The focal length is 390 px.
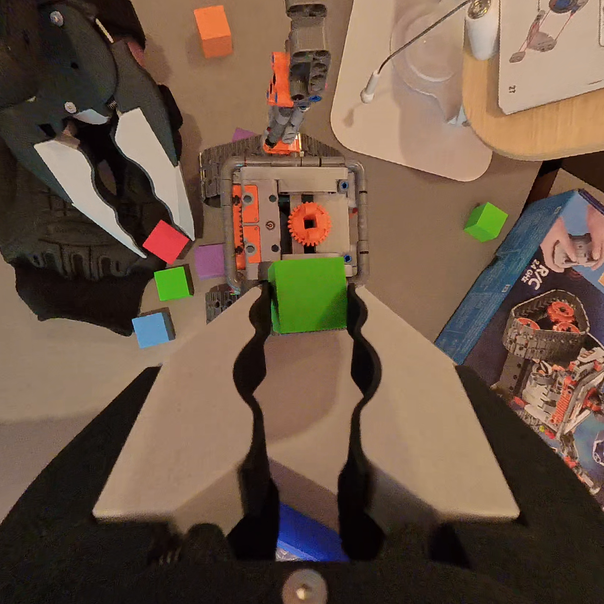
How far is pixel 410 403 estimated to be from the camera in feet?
0.267

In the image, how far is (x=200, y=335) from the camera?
0.339 ft

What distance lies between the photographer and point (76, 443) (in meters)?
0.073

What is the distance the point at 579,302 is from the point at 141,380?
0.387 metres

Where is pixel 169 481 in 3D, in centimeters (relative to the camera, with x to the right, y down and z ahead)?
(-2.3, 3.1, 6.5)

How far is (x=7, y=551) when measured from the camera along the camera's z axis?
5.6 centimetres

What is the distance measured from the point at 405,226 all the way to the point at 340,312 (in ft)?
0.921

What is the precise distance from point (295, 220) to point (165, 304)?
165 millimetres

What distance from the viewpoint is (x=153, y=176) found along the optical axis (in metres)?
0.277

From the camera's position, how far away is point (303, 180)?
10.29 inches

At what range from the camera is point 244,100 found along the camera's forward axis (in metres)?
0.374

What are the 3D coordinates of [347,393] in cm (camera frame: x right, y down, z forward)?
(4.5, 9.2, 37.7)

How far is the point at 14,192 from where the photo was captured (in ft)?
1.061

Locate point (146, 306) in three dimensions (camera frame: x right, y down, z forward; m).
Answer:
(-0.140, 0.006, 0.356)

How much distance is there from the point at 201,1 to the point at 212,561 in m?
0.449

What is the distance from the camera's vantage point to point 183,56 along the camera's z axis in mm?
368
